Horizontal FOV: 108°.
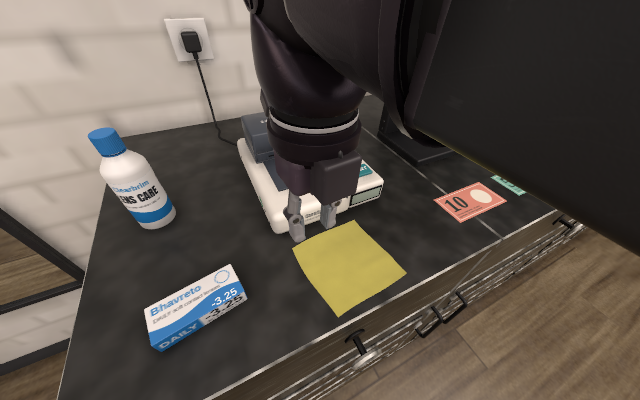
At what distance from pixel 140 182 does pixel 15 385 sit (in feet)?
4.497

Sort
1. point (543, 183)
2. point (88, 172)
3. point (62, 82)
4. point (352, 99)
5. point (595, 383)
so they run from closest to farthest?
1. point (543, 183)
2. point (352, 99)
3. point (62, 82)
4. point (88, 172)
5. point (595, 383)

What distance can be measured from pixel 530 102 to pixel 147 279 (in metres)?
0.439

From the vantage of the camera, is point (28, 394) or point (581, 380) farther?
point (581, 380)

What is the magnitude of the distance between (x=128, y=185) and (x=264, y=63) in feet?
1.087

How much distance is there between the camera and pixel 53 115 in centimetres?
53.6

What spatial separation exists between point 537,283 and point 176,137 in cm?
187.6

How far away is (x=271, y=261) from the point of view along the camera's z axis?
37.1 centimetres

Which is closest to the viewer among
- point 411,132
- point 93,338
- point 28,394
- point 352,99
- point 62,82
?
point 411,132

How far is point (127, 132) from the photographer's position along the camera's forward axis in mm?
620

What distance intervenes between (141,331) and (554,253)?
208.2 centimetres

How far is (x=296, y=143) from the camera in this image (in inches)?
5.89

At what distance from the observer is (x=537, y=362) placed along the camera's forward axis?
3.462 feet

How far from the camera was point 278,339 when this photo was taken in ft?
0.961

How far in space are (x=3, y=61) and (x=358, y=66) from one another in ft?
2.525

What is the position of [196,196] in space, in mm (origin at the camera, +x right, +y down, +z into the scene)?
(-247, -7, 470)

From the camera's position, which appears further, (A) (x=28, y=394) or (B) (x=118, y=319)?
(A) (x=28, y=394)

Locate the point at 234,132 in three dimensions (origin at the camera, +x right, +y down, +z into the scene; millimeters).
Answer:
(-239, -189, 656)

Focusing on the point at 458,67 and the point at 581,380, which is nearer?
the point at 458,67

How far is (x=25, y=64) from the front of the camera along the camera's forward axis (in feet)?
1.541

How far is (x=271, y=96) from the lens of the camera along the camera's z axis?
136 mm

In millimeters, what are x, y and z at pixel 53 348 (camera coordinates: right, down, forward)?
(-1131, 630, 995)

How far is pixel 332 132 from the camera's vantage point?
149 millimetres
